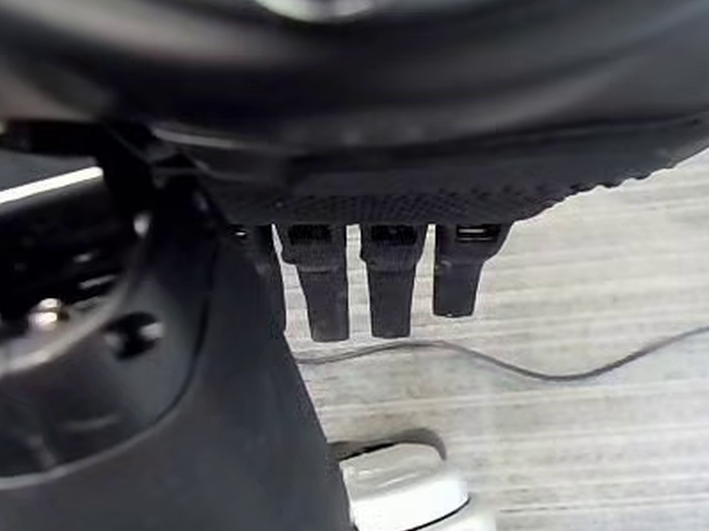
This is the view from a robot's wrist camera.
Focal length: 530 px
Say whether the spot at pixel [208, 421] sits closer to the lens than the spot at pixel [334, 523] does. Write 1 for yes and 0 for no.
1
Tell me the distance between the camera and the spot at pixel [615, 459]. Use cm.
~50.1 cm.
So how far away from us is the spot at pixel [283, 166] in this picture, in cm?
~6.8 cm.
